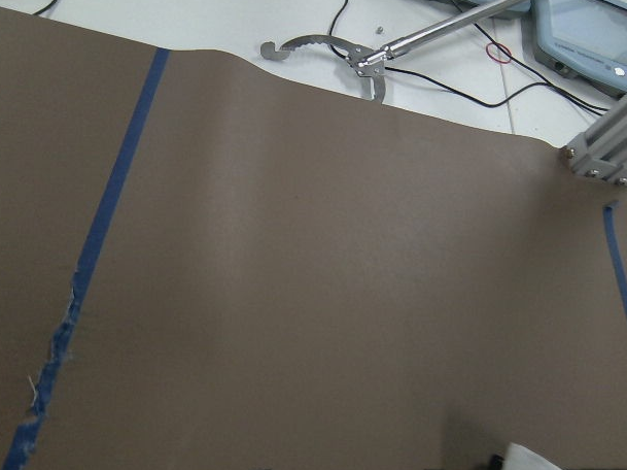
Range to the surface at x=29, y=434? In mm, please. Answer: 237mm
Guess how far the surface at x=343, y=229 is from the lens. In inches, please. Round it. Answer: 14in
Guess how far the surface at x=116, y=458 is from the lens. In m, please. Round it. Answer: 0.24m
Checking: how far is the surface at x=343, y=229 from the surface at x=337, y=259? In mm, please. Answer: 25mm
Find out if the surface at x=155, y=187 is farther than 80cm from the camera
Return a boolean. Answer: False
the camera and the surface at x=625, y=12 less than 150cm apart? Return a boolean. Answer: True
